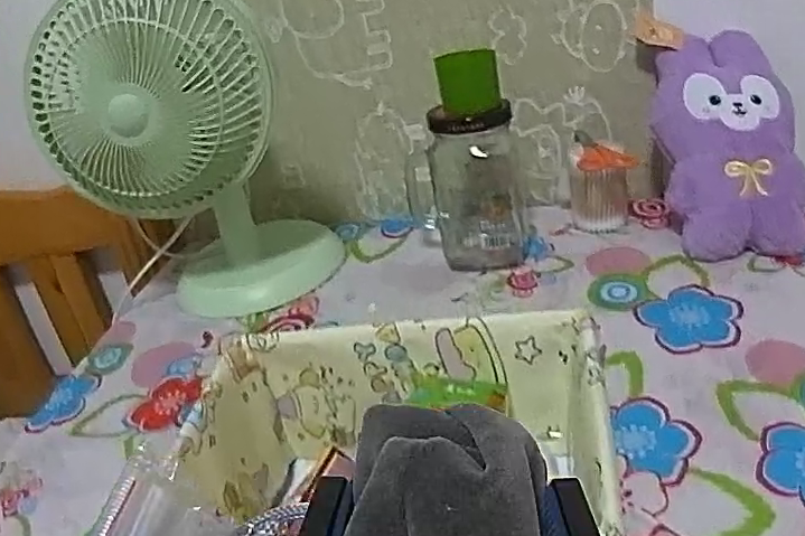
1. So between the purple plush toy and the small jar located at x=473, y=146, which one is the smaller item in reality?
small jar
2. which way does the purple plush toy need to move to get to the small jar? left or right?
left
